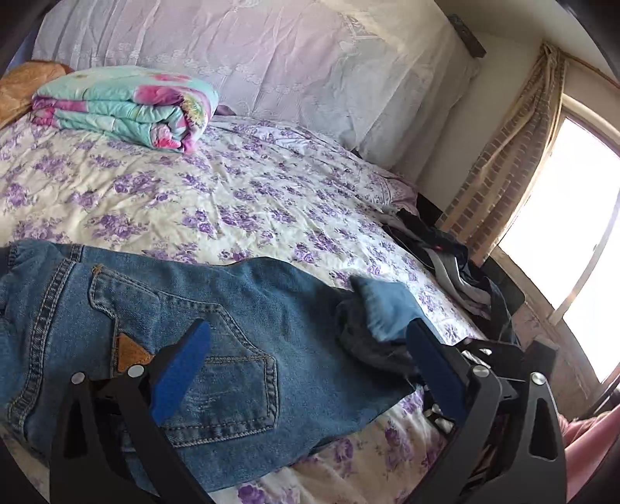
the folded floral quilt at (128, 108) depth (from camera)	27.7 cm
farther-by pixel (364, 131) vs pixel (313, 347)	66.6 cm
the bed at (252, 201) depth value	39.7 cm
camera-to-pixel (472, 322) distance	51.4 cm
camera-to-leg hems at (384, 310) distance	20.9 cm
pixel (155, 206) depth from viewpoint	23.0 cm
